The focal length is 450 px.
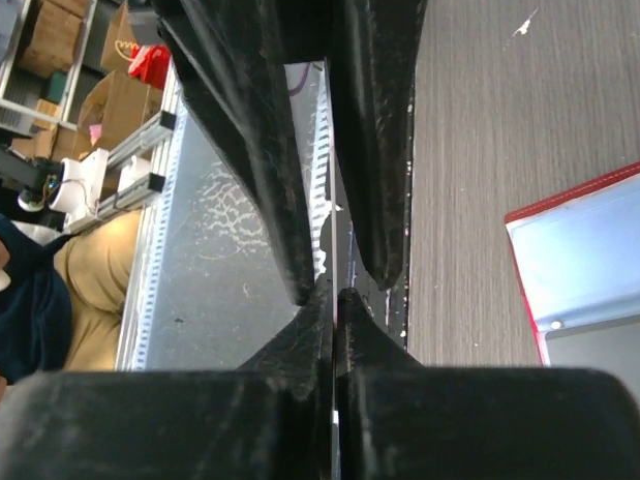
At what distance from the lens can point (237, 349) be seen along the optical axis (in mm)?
499

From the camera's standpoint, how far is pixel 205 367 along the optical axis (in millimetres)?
537

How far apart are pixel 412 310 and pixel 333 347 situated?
0.854 ft

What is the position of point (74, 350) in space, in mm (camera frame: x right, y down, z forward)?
(-501, 226, 942)

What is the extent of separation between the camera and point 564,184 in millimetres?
278

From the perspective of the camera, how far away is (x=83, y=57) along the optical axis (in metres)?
3.498

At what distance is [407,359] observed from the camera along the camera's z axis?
87mm

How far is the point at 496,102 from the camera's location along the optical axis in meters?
0.329

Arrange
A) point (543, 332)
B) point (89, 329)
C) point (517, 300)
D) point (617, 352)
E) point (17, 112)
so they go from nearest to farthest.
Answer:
point (617, 352), point (543, 332), point (517, 300), point (89, 329), point (17, 112)

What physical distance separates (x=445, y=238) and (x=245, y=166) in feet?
0.803

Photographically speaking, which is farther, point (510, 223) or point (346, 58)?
point (510, 223)

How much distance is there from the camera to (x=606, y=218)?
24.6 cm

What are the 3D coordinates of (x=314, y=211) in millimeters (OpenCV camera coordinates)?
(-4, -29, 452)

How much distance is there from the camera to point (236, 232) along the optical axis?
555mm

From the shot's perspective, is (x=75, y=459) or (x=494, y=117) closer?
(x=75, y=459)

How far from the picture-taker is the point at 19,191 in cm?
95.5

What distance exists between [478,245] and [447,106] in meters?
0.125

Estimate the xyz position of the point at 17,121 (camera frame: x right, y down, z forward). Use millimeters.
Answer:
(-2154, -845, 3300)

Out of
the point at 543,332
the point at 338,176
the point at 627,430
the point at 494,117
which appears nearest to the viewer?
the point at 627,430

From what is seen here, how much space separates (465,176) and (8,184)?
99.3cm

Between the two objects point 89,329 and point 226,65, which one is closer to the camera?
point 226,65

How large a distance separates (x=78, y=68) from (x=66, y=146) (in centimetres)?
65.9

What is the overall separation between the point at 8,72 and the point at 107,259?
3.084 m
